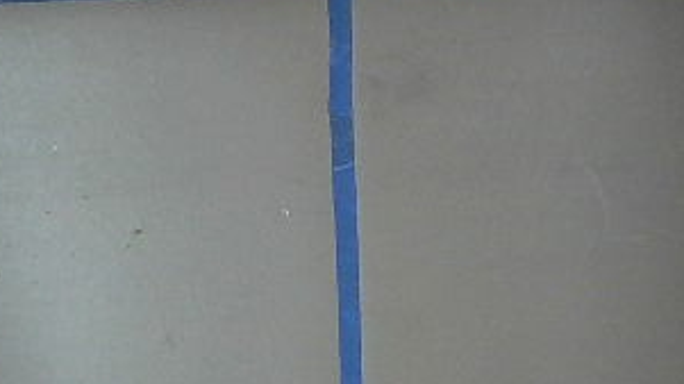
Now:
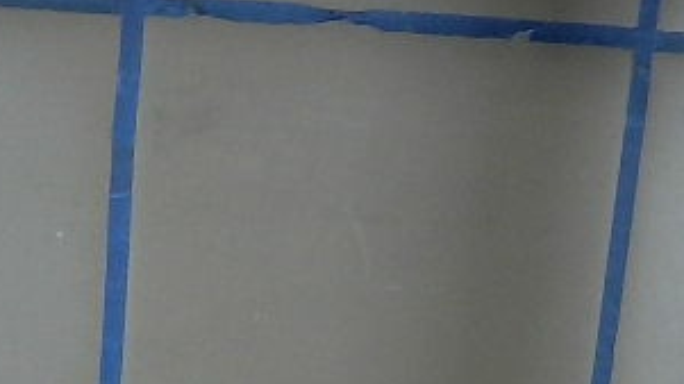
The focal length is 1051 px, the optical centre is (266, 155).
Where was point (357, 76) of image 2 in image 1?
[578, 20]
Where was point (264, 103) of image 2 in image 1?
[482, 59]
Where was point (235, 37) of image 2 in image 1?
out of view
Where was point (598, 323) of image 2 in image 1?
out of view
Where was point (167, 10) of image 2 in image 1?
out of view
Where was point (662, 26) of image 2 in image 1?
out of view
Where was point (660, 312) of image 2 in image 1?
out of view
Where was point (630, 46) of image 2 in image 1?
out of view
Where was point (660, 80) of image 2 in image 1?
out of view
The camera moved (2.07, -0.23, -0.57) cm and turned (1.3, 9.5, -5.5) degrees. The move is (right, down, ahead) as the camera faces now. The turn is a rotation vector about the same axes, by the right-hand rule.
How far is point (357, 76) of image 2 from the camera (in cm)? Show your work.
In image 1: (578, 20)
Lens distortion: small
Without the rotation = (578, 20) rotated by (-1.3, -9.5, 5.5) degrees = (405, 70)
Disparity in x = 405 - 357 = 48 px
Pixels from centre = 405 - 266 = 139 px
Depth = (focal length · move right - pixels from centre · move ahead) / disparity = (1051 · 2.07 - 139 · (-0.57)) / 48 = (2175.57 - (-79.23)) / 48 = 2254.8 / 48 = 47.0 cm
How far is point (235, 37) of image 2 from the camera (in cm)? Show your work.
In image 1: out of view, so can't triangulate
Estimated depth ≈ 46.8 cm
